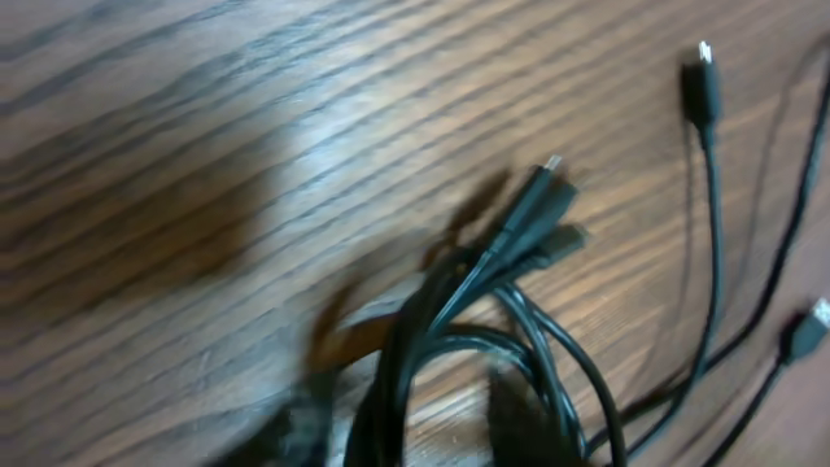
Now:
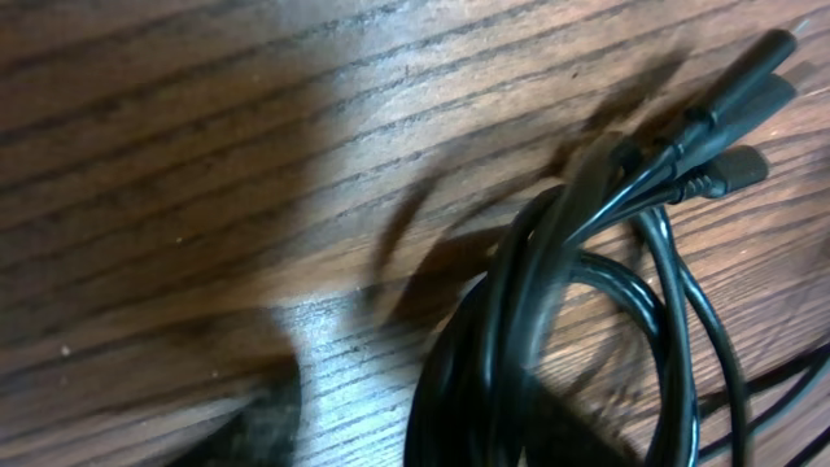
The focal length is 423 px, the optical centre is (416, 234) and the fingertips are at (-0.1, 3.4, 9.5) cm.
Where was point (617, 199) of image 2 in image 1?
[458, 294]
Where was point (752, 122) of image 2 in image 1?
[553, 216]
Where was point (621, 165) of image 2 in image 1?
[465, 264]
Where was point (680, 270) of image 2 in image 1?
[545, 323]
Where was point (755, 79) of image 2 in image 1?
[535, 196]
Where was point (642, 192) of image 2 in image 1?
[482, 281]
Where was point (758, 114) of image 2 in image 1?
[552, 211]
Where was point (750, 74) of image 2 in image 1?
[528, 196]
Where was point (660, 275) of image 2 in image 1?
[525, 332]
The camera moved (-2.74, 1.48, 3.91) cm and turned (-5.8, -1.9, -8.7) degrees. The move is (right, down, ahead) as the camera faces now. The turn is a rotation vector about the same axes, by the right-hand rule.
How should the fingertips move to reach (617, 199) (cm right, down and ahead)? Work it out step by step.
In image 1: (458, 294)
Lens distortion: small
With the camera's turn undone = (458, 294) rotated by (5.8, 1.9, 8.7) degrees = (465, 258)
Disparity in x = 465 − 617 = -152 px
Pixels from centre = 465 − 416 = 49 px
Depth = (focal length × move right − pixels from centre × move ahead) / disparity = (423 × (-2.74) − 49 × 3.91) / (-152) = (-1159.02 − 191.59) / (-152) = -1350.61 / (-152) = 8.9 cm
Right of the camera = (x − centre x) × depth / focal length = (617 − 416) × 8.9 / 423 = 4.2 cm
Down from the camera = (y − centre y) × depth / focal length = (199 − 234) × 8.9 / 423 = -0.7 cm
From the fingertips = (right, down, depth) − fingertips = (4.2, -0.7, 8.9) − (-0.1, 3.4, 9.5) = (4.3, -4.1, -0.6) cm
Between the fingers? no
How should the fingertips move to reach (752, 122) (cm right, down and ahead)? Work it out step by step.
In image 1: (553, 216)
Lens distortion: small
With the camera's turn undone = (553, 216) rotated by (5.8, 1.9, 8.7) degrees = (574, 195)
Disparity in x = 574 − 752 = -178 px
Pixels from centre = 574 − 416 = 158 px
Depth = (focal length × move right − pixels from centre × move ahead) / disparity = (423 × (-2.74) − 158 × 3.91) / (-178) = (-1159.02 − 617.78) / (-178) = -1776.8 / (-178) = 10.0 cm
Right of the camera ≈ 8.1 cm
Down from the camera ≈ -2.7 cm
From the fingertips = (right, down, depth) − fingertips = (8.1, -2.7, 10.0) − (-0.1, 3.4, 9.5) = (8.2, -6.1, 0.5) cm
Between the fingers? no
